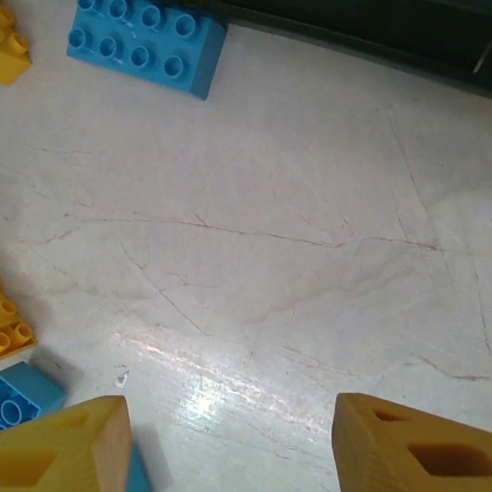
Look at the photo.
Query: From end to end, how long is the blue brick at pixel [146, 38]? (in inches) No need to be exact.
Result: It measures roughly 3 in.
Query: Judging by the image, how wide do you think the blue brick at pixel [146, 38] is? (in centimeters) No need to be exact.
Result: It measures about 3 cm.
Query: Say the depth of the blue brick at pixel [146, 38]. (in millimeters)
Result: 193 mm.
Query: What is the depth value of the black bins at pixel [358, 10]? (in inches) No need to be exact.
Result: 6 in from the camera.
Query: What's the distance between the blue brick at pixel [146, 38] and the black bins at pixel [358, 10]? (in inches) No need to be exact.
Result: Looks like 3 in.
